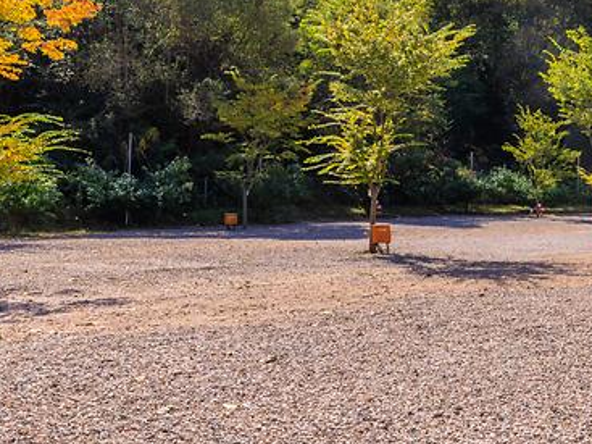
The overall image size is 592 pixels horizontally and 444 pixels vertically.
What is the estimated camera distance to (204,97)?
2712 centimetres

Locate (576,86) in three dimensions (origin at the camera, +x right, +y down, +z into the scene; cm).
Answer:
(890, -428, 2246)

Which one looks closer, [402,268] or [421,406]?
[421,406]

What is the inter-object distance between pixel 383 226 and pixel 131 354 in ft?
31.8

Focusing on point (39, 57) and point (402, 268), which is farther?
point (39, 57)

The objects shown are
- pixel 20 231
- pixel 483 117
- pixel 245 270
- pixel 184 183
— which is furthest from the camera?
pixel 483 117

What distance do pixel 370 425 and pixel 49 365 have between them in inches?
111

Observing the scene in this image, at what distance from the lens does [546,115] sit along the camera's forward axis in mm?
38887

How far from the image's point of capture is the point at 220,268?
1288 cm

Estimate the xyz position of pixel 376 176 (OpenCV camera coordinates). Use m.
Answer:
(1.69, -0.94, 15.27)

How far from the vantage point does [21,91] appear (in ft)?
92.9

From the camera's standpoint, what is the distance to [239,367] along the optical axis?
6.00m

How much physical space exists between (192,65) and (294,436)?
25673 millimetres

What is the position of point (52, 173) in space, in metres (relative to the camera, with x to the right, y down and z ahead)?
(-6.63, -1.48, 22.67)

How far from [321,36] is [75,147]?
12.5 metres

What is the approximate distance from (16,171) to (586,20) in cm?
3617

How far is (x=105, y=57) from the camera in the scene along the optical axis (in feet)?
88.1

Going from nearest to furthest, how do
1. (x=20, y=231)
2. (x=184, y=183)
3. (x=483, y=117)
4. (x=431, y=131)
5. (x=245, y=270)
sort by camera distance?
(x=245, y=270), (x=20, y=231), (x=184, y=183), (x=431, y=131), (x=483, y=117)

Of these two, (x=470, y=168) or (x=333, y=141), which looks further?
(x=470, y=168)

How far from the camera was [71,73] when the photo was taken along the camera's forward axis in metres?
27.1

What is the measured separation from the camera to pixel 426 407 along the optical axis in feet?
15.8

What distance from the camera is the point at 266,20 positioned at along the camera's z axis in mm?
27886

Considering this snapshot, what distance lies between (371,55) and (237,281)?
5861 mm
